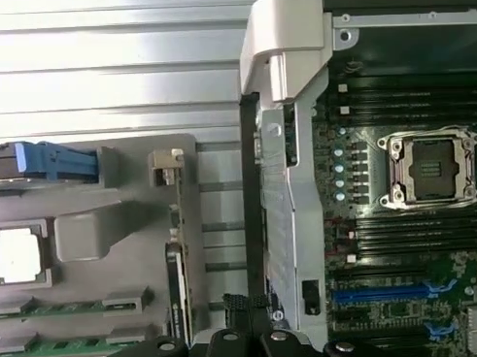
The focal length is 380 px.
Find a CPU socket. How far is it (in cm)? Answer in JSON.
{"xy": [432, 161], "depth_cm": 36.4}
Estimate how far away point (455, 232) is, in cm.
36.8
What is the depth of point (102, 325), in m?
0.371
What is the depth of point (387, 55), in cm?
29.5
